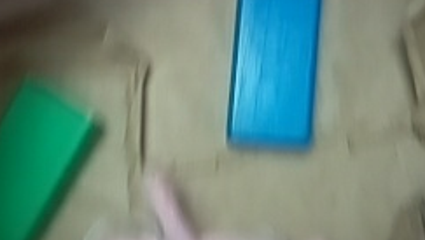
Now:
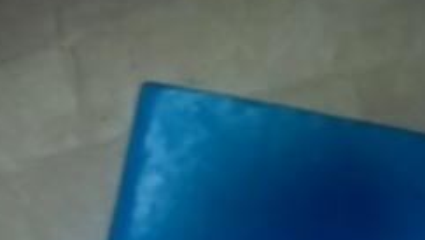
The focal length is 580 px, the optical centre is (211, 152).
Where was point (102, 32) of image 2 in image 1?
out of view
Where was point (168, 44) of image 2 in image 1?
out of view
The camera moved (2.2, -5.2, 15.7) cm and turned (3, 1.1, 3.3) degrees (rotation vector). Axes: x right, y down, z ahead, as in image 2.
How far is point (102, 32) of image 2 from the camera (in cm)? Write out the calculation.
In image 1: out of view, so can't triangulate
Estimated depth ≈ 6.2 cm
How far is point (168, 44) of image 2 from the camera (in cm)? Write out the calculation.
In image 1: out of view, so can't triangulate
Estimated depth ≈ 6.3 cm
